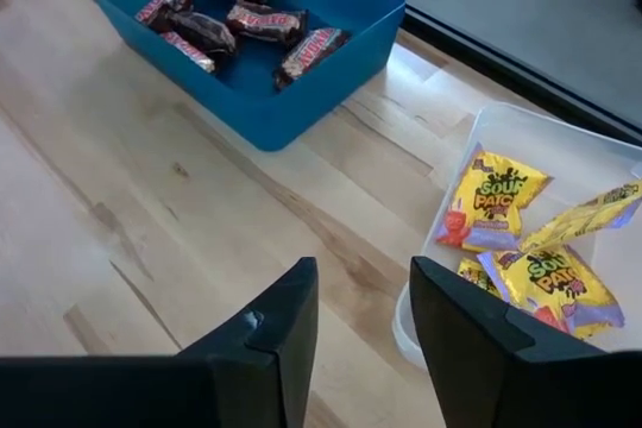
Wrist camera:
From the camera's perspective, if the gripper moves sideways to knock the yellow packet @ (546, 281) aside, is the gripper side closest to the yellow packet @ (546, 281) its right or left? Right
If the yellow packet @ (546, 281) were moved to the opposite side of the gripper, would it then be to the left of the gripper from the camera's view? Yes
